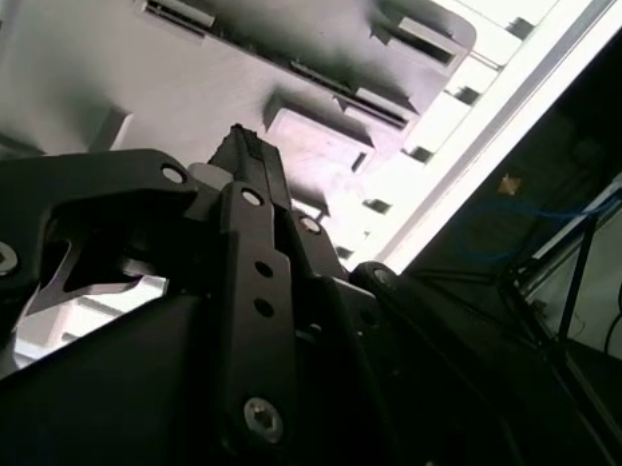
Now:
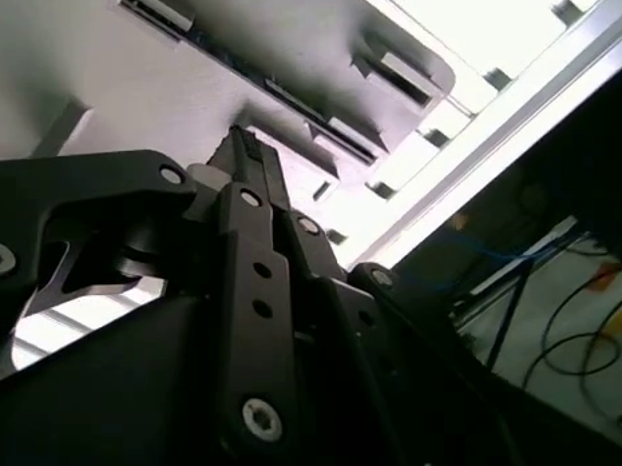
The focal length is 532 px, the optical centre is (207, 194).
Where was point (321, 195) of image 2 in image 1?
[359, 166]
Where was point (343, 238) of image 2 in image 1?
[387, 206]
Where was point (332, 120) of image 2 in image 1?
[359, 91]
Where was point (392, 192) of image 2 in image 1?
[430, 155]
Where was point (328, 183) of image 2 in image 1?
[364, 154]
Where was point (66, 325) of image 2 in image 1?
hidden
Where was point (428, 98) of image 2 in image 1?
[451, 56]
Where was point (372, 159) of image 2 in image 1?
[404, 123]
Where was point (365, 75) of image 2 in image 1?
[386, 43]
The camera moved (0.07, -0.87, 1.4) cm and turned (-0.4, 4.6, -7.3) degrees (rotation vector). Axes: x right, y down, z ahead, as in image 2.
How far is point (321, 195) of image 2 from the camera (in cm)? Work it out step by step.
Match in image 1: (359, 166)
Lens distortion: small
Corrected for the turn = (359, 166) rotated by (0.4, -4.6, 7.3) degrees = (316, 179)
Parallax in y = 179 − 195 = -16 px
Pixels from centre = 179 − 194 = -15 px
Depth = (focal length × move down − pixels from centre × move ahead) / parallax = (532 × (-0.87) − (-15) × 1.4) / (-16) = (-462.84 − (-21)) / (-16) = -441.84 / (-16) = 27.6 cm
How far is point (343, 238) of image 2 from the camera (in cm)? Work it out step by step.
Match in image 1: (387, 206)
Lens distortion: small
Corrected for the turn = (387, 206) rotated by (0.4, -4.6, 7.3) degrees = (338, 222)
Parallax in y = 222 − 238 = -16 px
Pixels from centre = 222 − 194 = 28 px
Depth = (focal length × move down − pixels from centre × move ahead) / parallax = (532 × (-0.87) − 28 × 1.4) / (-16) = (-462.84 − 39.2) / (-16) = -502.04 / (-16) = 31.4 cm
